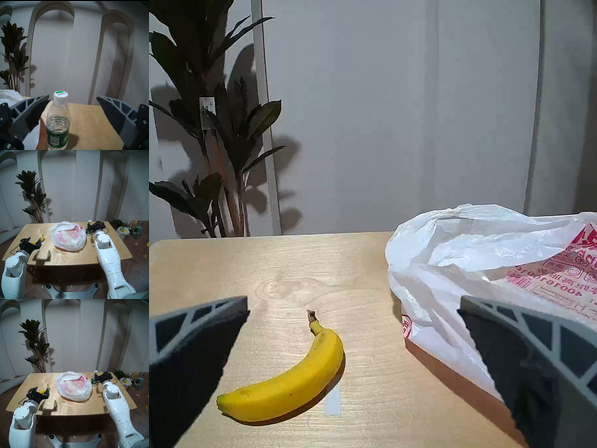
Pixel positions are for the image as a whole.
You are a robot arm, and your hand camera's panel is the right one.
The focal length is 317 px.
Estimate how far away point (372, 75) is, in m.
1.556
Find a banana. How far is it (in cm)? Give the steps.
Position in the image: (285, 381)
Opposite edges: (241, 422), (335, 332)
Apparent span = sqrt((335 - 241)^2 + (422 - 332)^2) = 130 px
Real span ≈ 11.3 cm
Distance = focal length * real span / apparent span = 317 * 11.3 / 130 = 27.6 cm
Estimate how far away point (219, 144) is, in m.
1.334
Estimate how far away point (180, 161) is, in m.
1.436
